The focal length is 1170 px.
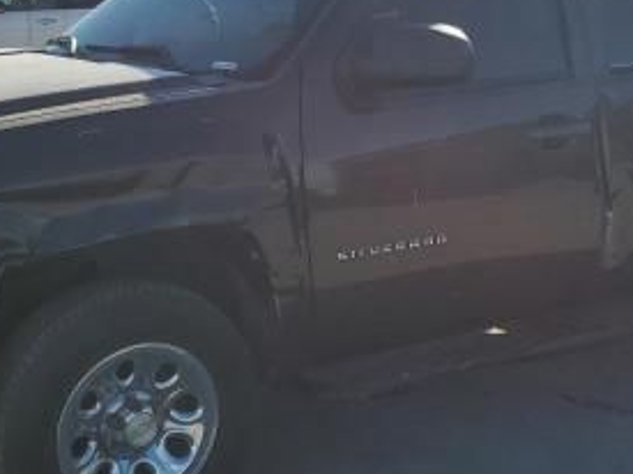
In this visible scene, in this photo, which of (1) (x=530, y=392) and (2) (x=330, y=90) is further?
(1) (x=530, y=392)

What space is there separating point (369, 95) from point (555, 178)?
2.86 feet

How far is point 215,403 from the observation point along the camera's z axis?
3663 mm

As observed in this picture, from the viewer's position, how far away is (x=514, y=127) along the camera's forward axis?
163 inches

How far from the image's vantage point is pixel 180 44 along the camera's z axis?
4.14 meters

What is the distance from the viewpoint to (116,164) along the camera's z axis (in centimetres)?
335

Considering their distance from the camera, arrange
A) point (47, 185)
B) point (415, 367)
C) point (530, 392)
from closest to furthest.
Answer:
point (47, 185)
point (415, 367)
point (530, 392)

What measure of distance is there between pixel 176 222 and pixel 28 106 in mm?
537

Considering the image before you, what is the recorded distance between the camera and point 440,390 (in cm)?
505

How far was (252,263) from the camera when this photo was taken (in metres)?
3.70

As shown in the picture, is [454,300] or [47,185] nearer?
[47,185]

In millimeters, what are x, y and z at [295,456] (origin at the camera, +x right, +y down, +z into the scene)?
(-76, 819, 4388)

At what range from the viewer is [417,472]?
4.23 metres

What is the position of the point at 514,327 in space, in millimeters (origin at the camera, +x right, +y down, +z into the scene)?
(817, 375, 4810)

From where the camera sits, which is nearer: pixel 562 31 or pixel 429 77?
pixel 429 77

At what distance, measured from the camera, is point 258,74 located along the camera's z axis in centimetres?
375

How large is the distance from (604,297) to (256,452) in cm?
156

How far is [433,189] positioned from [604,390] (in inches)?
63.4

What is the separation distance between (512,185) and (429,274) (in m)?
0.46

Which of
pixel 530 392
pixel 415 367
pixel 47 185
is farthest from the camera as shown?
pixel 530 392

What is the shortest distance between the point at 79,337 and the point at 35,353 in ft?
0.42

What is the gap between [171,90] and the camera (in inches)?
143

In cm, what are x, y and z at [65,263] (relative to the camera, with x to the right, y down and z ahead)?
(-72, 8, 342)
